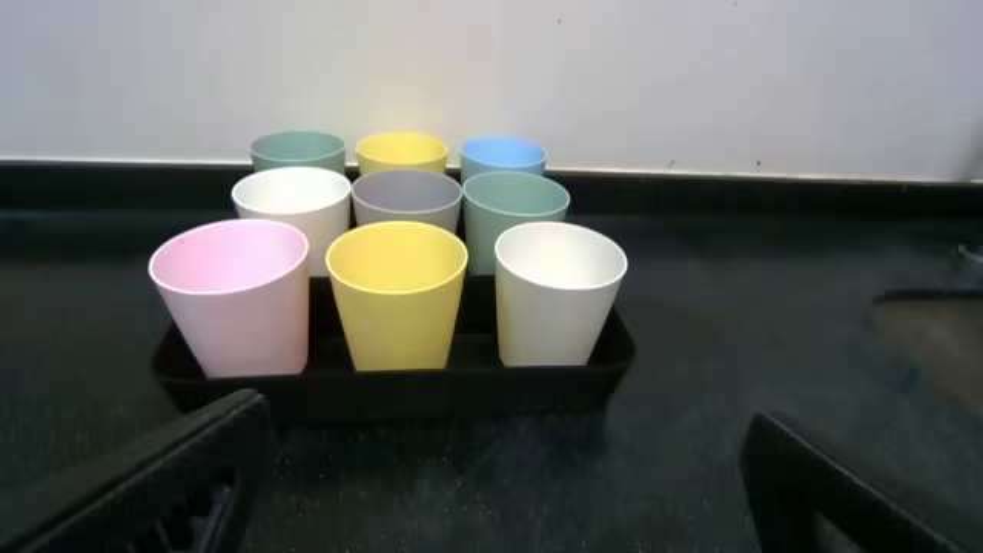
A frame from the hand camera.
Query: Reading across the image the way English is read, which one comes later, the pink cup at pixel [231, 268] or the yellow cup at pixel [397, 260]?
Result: the yellow cup
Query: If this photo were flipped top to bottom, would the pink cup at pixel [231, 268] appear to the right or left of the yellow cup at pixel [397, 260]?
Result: left
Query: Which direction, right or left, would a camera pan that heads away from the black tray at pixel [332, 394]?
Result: right
